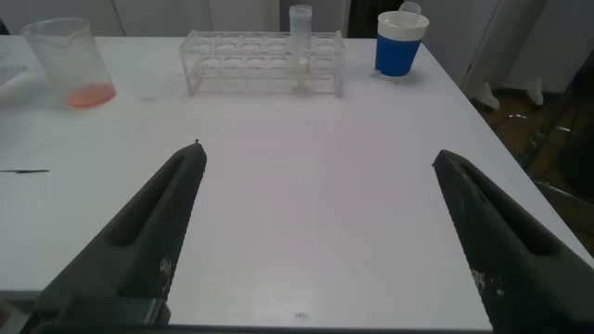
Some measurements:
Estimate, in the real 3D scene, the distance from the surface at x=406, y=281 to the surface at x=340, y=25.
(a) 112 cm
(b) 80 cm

(a) 112 cm

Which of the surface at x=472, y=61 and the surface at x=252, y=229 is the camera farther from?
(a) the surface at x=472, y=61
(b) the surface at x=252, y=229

(a) the surface at x=472, y=61

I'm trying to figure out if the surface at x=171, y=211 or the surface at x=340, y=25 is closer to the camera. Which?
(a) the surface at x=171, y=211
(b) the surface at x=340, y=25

(a) the surface at x=171, y=211

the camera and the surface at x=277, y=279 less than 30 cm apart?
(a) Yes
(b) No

(a) Yes

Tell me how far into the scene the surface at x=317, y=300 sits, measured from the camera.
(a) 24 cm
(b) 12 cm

(a) 24 cm

